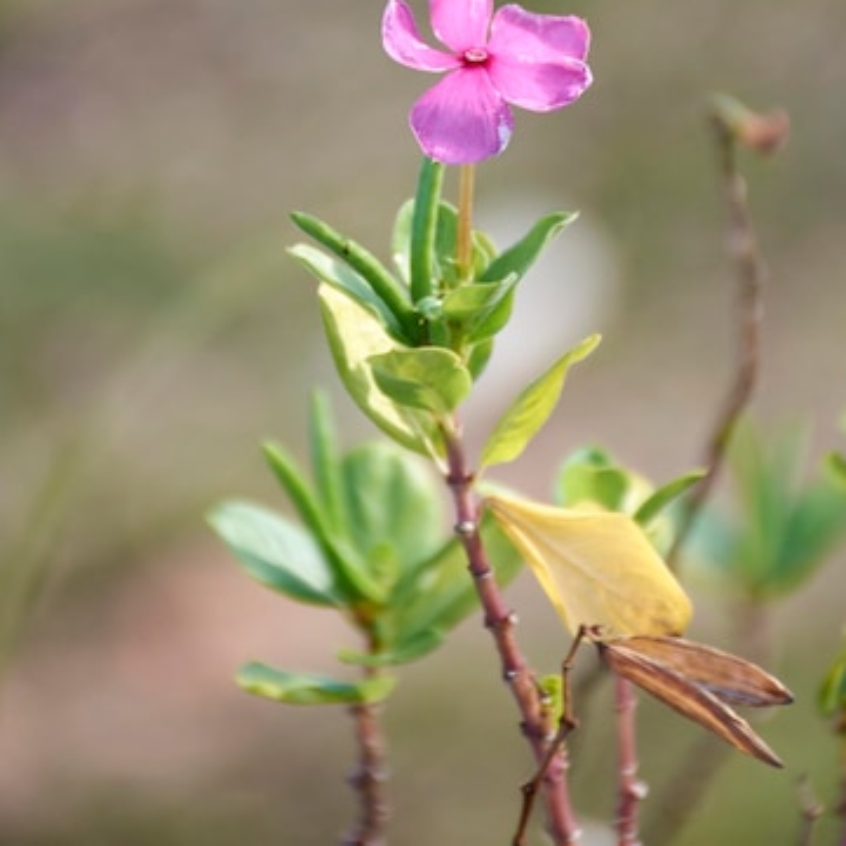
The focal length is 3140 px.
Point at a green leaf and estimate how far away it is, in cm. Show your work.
Pixel: (360, 374)
Opposite edges: (323, 285), (433, 457)
Size in pixels = √((433 - 323)² + (457 - 285)²) = 204 px
True size ≈ 3.3 cm
Distance from the camera = focal length × true size / size in pixels = 3140 × 3.3 / 204 = 50.8 cm
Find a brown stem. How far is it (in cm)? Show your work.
Pixel: (743, 318)
Opposite edges: (673, 562), (739, 125)
Size in pixels = √((739 - 673)² + (562 - 125)²) = 442 px
True size ≈ 8.6 cm
Distance from the camera = focal length × true size / size in pixels = 3140 × 8.6 / 442 = 61.1 cm
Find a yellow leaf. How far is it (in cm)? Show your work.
Pixel: (595, 567)
Opposite edges: (487, 499), (685, 626)
Size in pixels = √((685 - 487)² + (626 - 499)²) = 235 px
True size ≈ 3.8 cm
Distance from the camera = focal length × true size / size in pixels = 3140 × 3.8 / 235 = 50.8 cm
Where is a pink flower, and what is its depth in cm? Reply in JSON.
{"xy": [482, 62], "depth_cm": 49.6}
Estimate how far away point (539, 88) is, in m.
0.491
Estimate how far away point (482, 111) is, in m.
0.485
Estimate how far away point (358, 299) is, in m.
0.507
